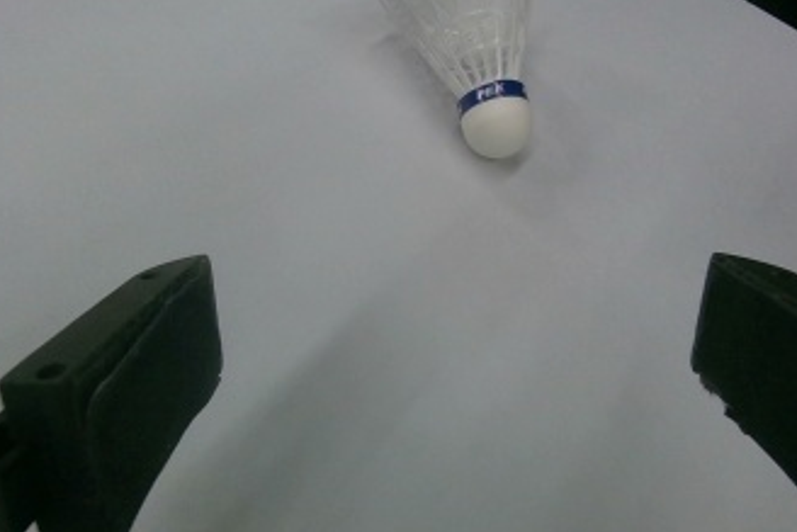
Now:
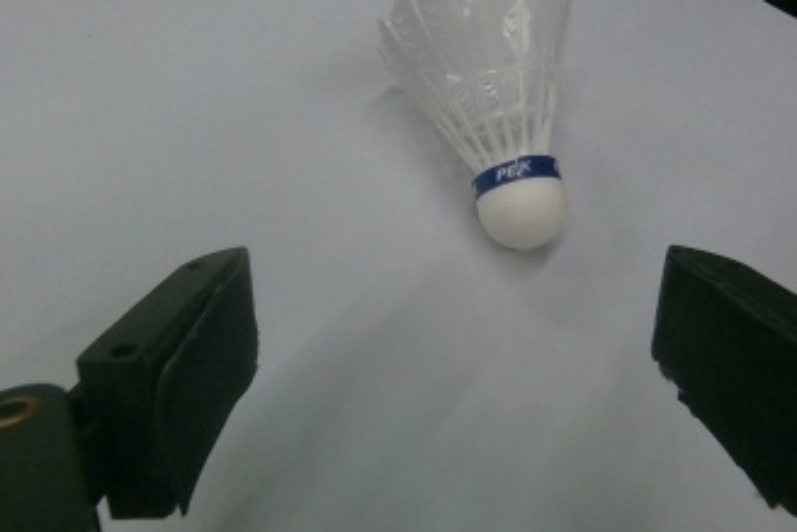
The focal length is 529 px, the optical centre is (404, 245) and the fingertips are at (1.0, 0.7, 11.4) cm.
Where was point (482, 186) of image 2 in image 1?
[465, 105]
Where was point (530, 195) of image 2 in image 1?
[504, 111]
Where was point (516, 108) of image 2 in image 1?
[493, 42]
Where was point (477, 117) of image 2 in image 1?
[461, 50]
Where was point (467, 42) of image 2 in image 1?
out of view
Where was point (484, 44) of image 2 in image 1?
out of view
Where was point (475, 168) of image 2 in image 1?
[459, 94]
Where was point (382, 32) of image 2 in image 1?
out of view
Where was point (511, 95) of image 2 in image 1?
[489, 32]
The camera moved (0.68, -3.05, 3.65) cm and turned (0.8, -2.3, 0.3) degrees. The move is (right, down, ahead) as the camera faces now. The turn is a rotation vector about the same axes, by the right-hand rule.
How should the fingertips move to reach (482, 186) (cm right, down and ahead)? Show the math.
In image 1: (465, 105)
Lens distortion: small
With the camera's turn undone = (465, 105) rotated by (-0.8, 2.3, -0.3) degrees = (486, 112)
Disparity in y = 112 - 186 = -74 px
Pixels from centre = 112 - 245 = -133 px
Depth = (focal length * move down - pixels from centre * move ahead) / disparity = (529 * (-3.05) - (-133) * 3.65) / (-74) = (-1613.45 - (-485.45)) / (-74) = -1128 / (-74) = 15.2 cm
Right of the camera = (x - centre x) * depth / focal length = (482 - 404) * 15.2 / 529 = 2.2 cm
Down from the camera = (y - centre y) * depth / focal length = (186 - 245) * 15.2 / 529 = -1.7 cm
Offset = (right, down, depth) - fingertips = (2.2, -1.7, 15.2) - (1.0, 0.7, 11.4) = (1.2, -2.4, 3.8) cm
Between the fingers? no
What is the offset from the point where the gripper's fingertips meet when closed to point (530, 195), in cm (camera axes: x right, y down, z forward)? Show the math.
In image 1: (504, 111)
Lens distortion: small
With the camera's turn undone = (504, 111) rotated by (-0.8, 2.3, -0.3) degrees = (525, 117)
Disparity in y = 117 - 195 = -78 px
Pixels from centre = 117 - 245 = -128 px
Depth = (focal length * move down - pixels from centre * move ahead) / disparity = (529 * (-3.05) - (-128) * 3.65) / (-78) = (-1613.45 - (-467.2)) / (-78) = -1146.25 / (-78) = 14.7 cm
Right of the camera = (x - centre x) * depth / focal length = (530 - 404) * 14.7 / 529 = 3.5 cm
Down from the camera = (y - centre y) * depth / focal length = (195 - 245) * 14.7 / 529 = -1.4 cm
Offset = (right, down, depth) - fingertips = (3.5, -1.4, 14.7) - (1.0, 0.7, 11.4) = (2.5, -2.1, 3.3) cm
Between the fingers? no
